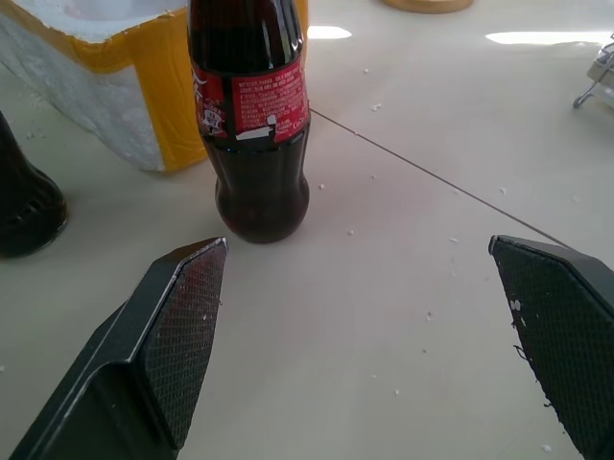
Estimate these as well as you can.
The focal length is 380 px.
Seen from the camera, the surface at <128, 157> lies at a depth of 24.4 cm.
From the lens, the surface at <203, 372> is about 8.1 cm away.
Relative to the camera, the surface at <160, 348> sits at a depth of 6.2 cm.
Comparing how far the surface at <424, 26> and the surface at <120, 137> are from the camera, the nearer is the surface at <120, 137>.
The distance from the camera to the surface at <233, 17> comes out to 14.0 cm.
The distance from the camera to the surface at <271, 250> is 23.7 cm.
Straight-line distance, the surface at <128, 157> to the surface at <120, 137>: 2.0 cm.
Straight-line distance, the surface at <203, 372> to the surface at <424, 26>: 47.7 cm.
